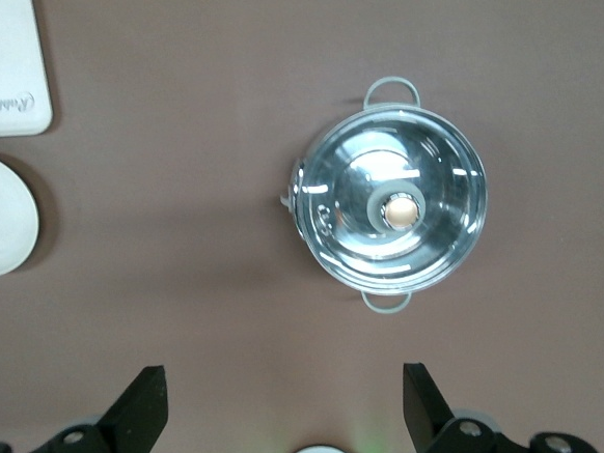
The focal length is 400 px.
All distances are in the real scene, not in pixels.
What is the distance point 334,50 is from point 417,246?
0.315 metres

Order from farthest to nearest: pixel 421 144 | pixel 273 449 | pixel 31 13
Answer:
pixel 273 449
pixel 31 13
pixel 421 144

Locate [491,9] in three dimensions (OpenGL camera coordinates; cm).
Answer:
(27.8, 31.9, -57.7)

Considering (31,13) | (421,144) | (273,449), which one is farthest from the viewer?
(273,449)

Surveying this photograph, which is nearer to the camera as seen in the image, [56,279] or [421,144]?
[421,144]

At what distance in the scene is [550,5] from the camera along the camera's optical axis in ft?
1.884

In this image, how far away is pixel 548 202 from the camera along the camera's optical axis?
634mm

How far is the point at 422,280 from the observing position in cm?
53.1

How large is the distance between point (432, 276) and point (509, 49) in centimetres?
36.4

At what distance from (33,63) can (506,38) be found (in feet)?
2.317

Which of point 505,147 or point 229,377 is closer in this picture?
point 505,147

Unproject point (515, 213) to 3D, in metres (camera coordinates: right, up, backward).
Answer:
(0.345, 0.022, -0.639)

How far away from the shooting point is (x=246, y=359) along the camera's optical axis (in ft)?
2.298

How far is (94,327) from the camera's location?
692mm

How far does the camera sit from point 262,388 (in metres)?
0.712

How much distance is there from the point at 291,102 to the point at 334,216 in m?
0.186

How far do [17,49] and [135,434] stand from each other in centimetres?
68.5

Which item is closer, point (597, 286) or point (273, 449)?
point (597, 286)

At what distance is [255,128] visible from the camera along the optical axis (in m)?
0.619

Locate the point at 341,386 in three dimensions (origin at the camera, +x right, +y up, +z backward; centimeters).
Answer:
(7.1, -28.3, -70.8)

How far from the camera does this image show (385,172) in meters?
0.595

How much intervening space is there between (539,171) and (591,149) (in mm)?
86

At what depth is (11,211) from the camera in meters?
0.650
